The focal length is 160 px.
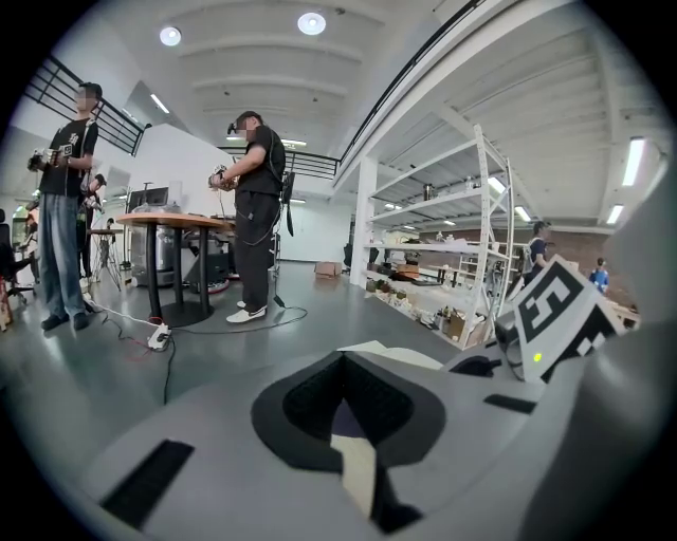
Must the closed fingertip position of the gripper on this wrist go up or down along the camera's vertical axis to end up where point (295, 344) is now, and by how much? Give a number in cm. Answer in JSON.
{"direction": "down", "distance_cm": 40.9}

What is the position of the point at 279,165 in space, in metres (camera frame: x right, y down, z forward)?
(-0.445, -0.801, 1.028)

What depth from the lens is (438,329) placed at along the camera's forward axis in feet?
4.86

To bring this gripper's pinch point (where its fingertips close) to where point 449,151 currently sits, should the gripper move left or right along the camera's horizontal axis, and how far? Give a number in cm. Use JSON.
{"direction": "right", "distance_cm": 95.4}

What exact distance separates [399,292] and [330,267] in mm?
1344

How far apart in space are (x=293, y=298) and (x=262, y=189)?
48.23 inches

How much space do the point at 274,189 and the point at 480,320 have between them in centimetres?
198.3

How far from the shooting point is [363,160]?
2575 millimetres

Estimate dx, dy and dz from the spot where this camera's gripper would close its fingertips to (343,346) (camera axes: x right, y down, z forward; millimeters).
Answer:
(19, 430, 868)

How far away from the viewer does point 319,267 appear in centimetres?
312.2

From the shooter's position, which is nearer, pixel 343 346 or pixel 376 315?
pixel 343 346

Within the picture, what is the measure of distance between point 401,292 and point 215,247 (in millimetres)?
2752

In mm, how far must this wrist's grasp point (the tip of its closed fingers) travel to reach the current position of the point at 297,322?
1233

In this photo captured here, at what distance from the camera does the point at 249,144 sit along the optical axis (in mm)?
885

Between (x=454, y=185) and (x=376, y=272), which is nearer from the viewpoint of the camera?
(x=454, y=185)

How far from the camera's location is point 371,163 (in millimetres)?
2549

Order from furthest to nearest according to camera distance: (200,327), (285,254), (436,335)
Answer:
(285,254) → (436,335) → (200,327)

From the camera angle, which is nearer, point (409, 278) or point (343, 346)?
point (343, 346)

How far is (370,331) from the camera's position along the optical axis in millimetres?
1202

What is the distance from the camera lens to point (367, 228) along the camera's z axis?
2.63 m

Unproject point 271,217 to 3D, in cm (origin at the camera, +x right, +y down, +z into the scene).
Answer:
(-48.5, -39.2, 106.2)

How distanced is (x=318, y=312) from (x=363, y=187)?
7.501 feet

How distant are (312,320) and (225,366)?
29.93 inches

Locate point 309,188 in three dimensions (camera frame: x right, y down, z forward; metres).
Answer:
(-0.934, -2.625, 4.652)

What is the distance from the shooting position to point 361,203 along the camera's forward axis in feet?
8.76

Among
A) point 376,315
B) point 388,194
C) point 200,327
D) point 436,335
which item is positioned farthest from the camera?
point 388,194

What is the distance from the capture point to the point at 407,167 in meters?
3.02
